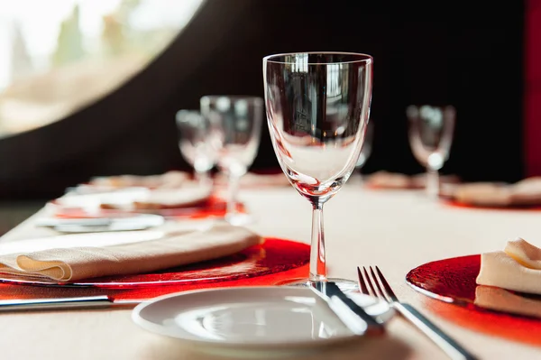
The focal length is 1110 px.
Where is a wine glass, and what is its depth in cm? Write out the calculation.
Position in the image: (317, 130)
Edge pixels: (317, 52), (319, 280)
Apparent size = √((319 − 317)² + (280 − 52)²) = 228 px
Actual size ≈ 19.1 cm
Depth = focal length × actual size / apparent size = 1110 × 19.1 / 228 = 93.0 cm
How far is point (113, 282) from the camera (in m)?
0.93
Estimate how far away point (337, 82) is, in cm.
92.5
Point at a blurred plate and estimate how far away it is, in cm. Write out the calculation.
Position in the image: (102, 224)
Edge pixels: (35, 225), (164, 221)
Apparent size = √((164 − 35)² + (225 − 221)²) = 129 px
Actual size ≈ 15.0 cm
Depth = focal length × actual size / apparent size = 1110 × 15.0 / 129 = 129.1 cm
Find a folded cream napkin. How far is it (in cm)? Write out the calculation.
Position in the image: (143, 180)
Edge pixels: (90, 182), (188, 178)
Apparent size = √((188 − 90)² + (182 − 178)²) = 98 px
Actual size ≈ 18.2 cm
Depth = focal length × actual size / apparent size = 1110 × 18.2 / 98 = 206.1 cm
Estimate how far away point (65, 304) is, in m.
0.88
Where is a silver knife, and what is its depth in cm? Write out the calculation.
Position in the image: (347, 309)
Edge pixels: (310, 281), (380, 334)
Apparent size = √((380 − 310)² + (334 − 281)²) = 88 px
Actual size ≈ 6.3 cm
Depth = focal length × actual size / apparent size = 1110 × 6.3 / 88 = 79.5 cm
